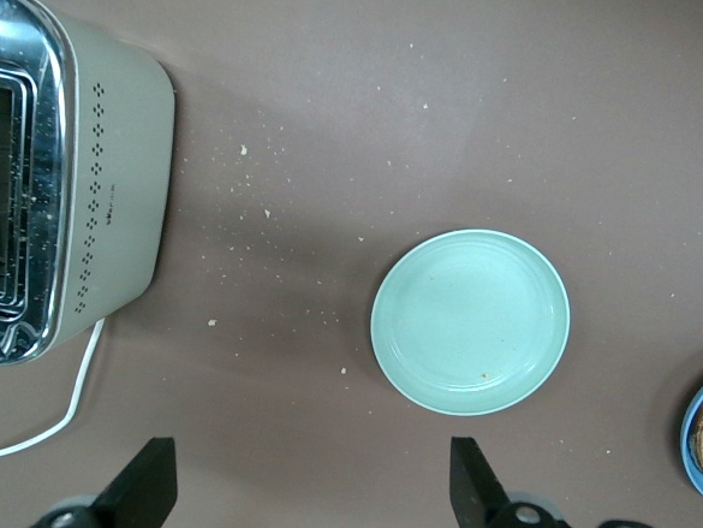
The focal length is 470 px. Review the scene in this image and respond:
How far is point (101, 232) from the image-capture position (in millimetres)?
345

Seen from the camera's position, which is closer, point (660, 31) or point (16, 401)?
point (660, 31)

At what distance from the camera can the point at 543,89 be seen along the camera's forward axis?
440 mm

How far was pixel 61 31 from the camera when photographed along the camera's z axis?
0.912 ft

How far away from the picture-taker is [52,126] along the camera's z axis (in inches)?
11.04

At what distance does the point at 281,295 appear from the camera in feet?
1.610

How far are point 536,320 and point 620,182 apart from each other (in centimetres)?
15.7

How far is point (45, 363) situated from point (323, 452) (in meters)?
0.332

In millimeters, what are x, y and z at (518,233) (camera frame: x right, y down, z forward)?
(168, -30, 470)

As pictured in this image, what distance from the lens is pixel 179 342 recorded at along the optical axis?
50.6 centimetres

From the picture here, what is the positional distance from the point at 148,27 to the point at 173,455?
42.5cm

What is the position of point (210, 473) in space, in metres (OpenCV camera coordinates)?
(-0.166, 0.247, 0.541)

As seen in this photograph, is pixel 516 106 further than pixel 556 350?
No

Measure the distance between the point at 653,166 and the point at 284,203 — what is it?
361 mm

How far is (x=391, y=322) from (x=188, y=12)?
14.07 inches

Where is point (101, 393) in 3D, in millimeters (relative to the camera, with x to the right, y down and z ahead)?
(-286, 149, 522)

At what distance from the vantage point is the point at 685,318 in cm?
48.4

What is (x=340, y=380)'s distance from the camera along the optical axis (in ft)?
1.674

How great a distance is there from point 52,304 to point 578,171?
464 millimetres

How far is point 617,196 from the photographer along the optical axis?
1.508 feet

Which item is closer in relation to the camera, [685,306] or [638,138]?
[638,138]

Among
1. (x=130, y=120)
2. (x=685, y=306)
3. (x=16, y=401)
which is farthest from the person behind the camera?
(x=16, y=401)

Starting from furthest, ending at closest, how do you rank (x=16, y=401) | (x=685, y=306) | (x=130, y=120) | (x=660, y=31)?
(x=16, y=401)
(x=685, y=306)
(x=660, y=31)
(x=130, y=120)
